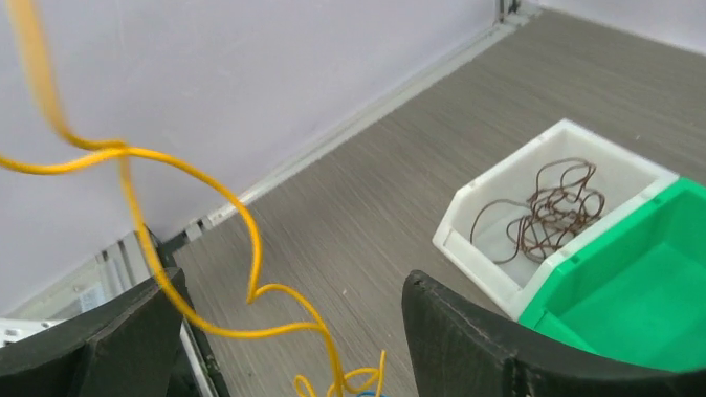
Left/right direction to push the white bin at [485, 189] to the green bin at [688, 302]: right.
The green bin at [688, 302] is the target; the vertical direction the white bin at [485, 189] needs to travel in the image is down.
